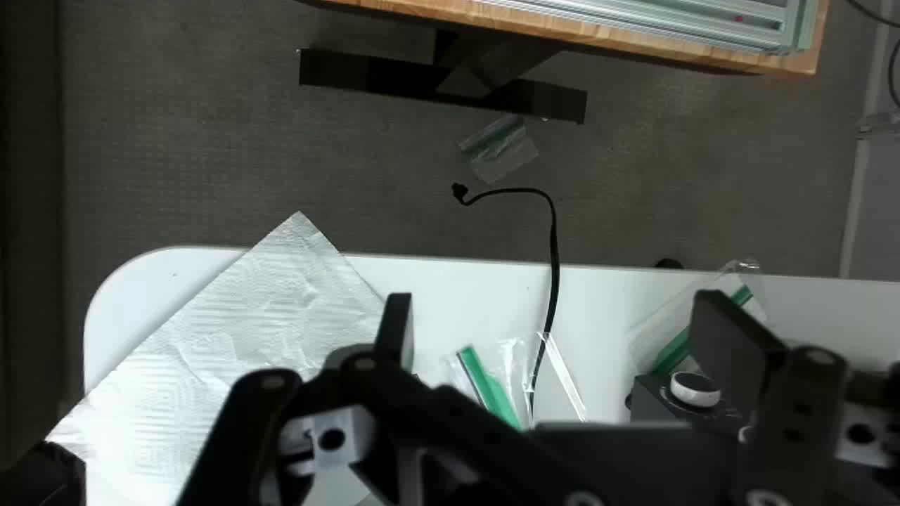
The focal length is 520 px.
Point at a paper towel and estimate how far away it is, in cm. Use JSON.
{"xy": [245, 317], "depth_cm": 43.9}
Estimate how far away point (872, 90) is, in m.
1.459
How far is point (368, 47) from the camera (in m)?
1.174
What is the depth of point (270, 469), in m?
0.086
